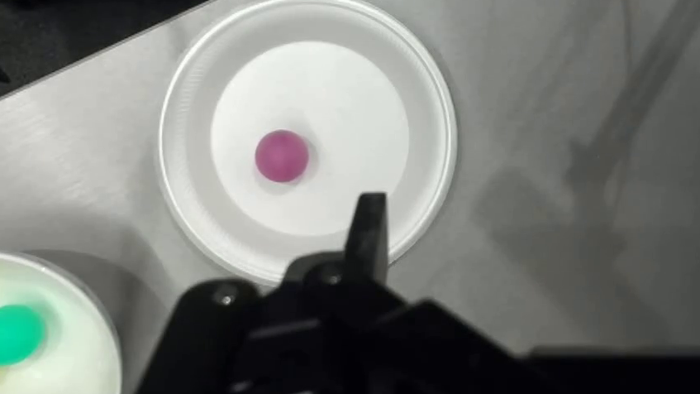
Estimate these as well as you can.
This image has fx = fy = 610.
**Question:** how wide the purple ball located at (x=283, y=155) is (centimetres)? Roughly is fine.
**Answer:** 4 cm

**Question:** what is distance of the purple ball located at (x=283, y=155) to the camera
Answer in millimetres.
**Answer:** 439 mm

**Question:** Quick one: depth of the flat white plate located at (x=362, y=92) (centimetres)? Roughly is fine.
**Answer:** 48 cm

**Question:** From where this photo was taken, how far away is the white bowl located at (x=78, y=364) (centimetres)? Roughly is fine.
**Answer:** 43 cm

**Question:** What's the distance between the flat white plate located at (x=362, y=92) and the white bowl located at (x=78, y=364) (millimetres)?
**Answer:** 284 mm

